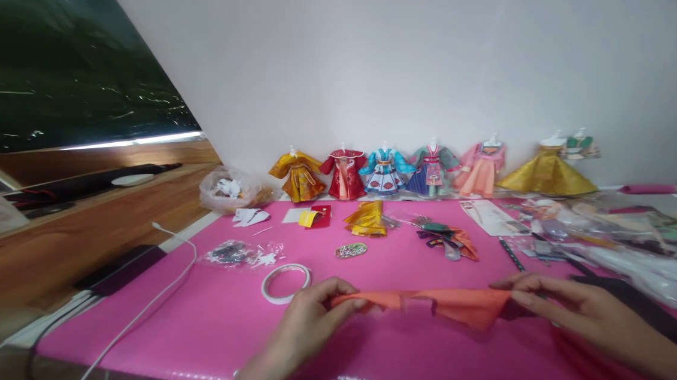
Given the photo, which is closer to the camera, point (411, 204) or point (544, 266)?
point (544, 266)

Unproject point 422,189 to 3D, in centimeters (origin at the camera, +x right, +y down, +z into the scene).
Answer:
(28.7, 0.0, 62.4)

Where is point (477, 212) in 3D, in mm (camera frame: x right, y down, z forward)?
(419, 89, 537)

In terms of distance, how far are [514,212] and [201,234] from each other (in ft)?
3.044

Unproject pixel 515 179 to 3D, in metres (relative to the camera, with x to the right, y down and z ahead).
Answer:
(0.520, -0.039, 0.519)

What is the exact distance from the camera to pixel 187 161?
0.786m

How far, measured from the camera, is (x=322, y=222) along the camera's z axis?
0.573 m

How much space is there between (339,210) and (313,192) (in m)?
0.142

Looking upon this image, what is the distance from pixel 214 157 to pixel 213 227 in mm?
376

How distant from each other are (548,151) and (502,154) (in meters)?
0.114

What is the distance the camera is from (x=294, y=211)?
2.173ft

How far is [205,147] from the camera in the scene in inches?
30.04

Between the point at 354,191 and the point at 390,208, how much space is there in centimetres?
14.8

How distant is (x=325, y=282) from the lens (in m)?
0.223

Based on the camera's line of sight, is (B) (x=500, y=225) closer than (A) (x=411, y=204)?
Yes

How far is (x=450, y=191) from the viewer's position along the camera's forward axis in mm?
611

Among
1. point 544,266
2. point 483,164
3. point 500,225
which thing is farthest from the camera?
point 483,164

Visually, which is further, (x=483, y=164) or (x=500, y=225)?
(x=483, y=164)

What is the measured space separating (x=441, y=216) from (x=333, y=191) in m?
0.379

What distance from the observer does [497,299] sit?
0.193 m

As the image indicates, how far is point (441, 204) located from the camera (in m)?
0.606

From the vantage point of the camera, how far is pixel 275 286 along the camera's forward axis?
368mm

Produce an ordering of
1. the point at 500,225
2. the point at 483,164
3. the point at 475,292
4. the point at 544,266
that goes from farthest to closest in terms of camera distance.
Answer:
the point at 483,164 > the point at 500,225 > the point at 544,266 > the point at 475,292
